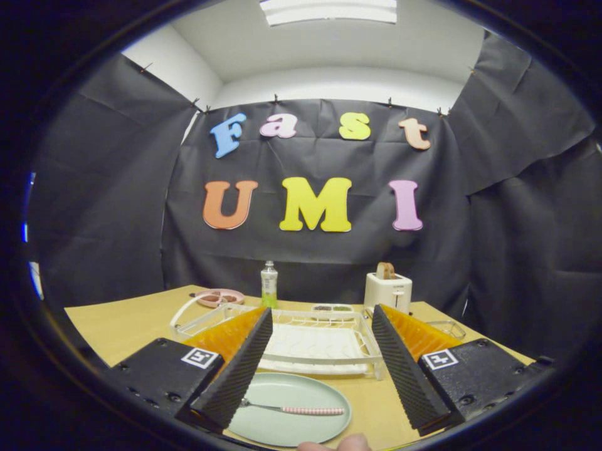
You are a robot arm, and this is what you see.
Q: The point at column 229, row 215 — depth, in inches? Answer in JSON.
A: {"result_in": 40.0}
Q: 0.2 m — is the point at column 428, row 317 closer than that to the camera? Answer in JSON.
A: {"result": false}
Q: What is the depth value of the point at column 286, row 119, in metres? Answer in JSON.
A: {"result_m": 1.088}
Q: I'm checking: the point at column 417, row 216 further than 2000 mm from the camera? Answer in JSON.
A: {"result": false}
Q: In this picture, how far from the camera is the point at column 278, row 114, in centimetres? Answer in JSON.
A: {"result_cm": 110.0}
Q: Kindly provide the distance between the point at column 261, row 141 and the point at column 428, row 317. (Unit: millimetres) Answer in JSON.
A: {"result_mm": 1275}
